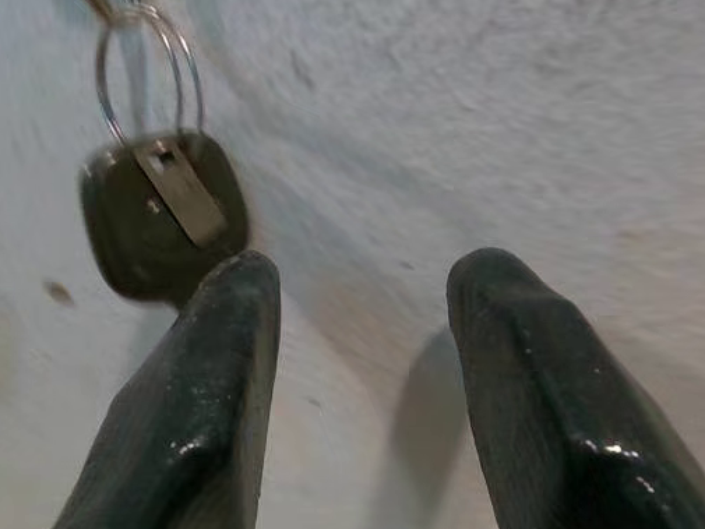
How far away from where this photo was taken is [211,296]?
0.090 metres

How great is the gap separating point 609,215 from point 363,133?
0.046 metres

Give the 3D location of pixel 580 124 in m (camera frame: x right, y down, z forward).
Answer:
(0.037, -0.023, 0.094)

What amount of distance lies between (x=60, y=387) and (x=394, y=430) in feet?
0.346

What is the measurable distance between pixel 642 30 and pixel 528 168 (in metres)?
0.026

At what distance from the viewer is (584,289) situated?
10.3 cm

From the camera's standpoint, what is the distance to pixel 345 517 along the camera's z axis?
5.82 inches

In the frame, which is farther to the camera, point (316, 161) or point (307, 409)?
point (307, 409)

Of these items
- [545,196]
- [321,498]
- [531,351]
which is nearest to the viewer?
[531,351]

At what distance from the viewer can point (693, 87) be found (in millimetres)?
87

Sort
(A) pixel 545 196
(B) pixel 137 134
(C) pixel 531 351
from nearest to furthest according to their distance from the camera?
(C) pixel 531 351, (A) pixel 545 196, (B) pixel 137 134

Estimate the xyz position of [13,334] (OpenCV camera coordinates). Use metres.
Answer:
(-0.104, 0.021, 0.166)

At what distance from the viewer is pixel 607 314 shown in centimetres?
10.3

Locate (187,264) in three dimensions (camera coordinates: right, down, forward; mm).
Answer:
(-35, 0, 117)

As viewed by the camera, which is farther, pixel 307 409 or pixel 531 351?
pixel 307 409

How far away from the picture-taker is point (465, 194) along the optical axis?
0.105 metres

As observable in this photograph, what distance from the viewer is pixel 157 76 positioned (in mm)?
117

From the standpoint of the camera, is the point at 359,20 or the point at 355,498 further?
the point at 355,498

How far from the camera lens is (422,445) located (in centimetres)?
13.1

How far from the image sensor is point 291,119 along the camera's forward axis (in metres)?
0.111

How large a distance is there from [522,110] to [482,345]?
0.040 m

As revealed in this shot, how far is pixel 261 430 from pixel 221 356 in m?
0.014

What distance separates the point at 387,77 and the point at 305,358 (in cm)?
6.6
